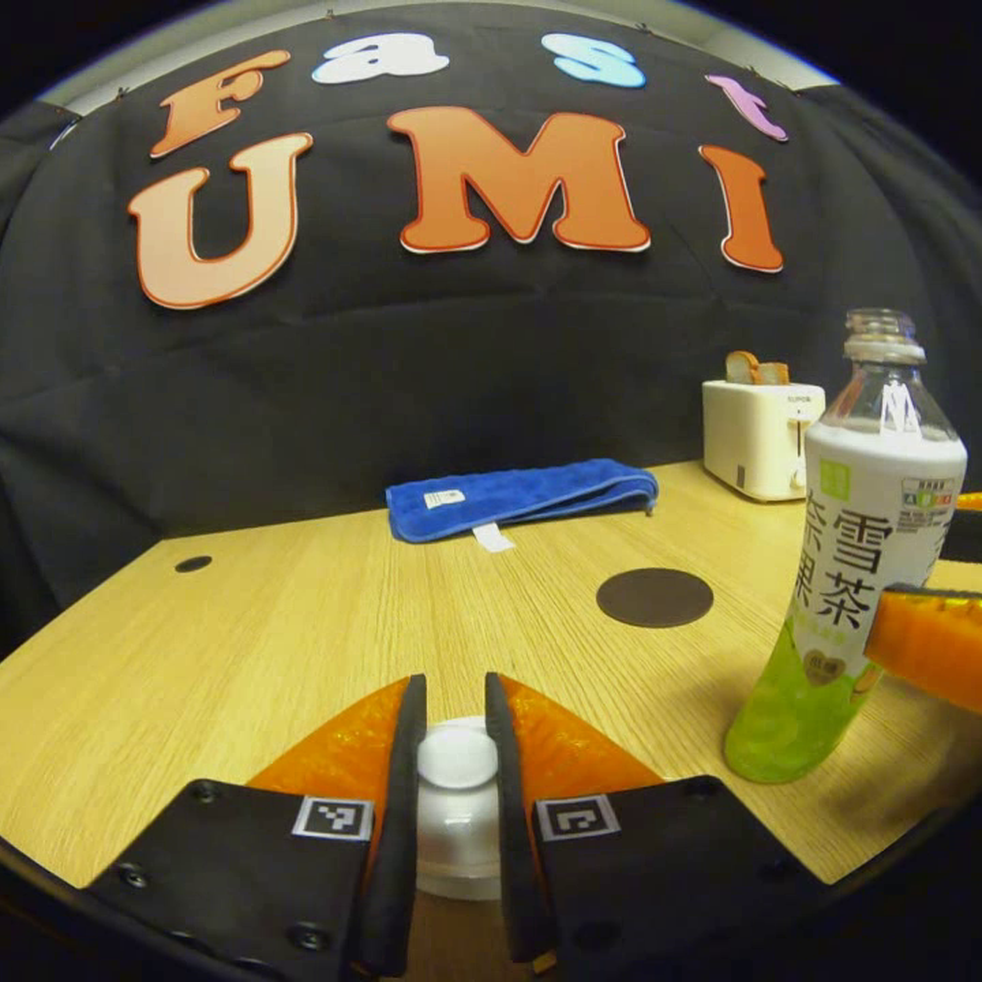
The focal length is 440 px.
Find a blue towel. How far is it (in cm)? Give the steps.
Position in the image: (547, 493)
Endpoints: (390, 516), (653, 477)
Size in the image = sqrt((653 - 390)^2 + (516 - 477)^2) = 266 px
Actual size: about 34.6 cm
Distance from the camera = focal length * actual size / size in the image = 440 * 34.6 / 266 = 57.2 cm
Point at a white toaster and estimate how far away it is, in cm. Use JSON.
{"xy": [759, 418], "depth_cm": 40.3}
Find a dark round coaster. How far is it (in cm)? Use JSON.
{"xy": [649, 598], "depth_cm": 31.7}
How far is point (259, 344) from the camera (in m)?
0.537
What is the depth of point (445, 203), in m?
0.464
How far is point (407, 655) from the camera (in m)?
0.304
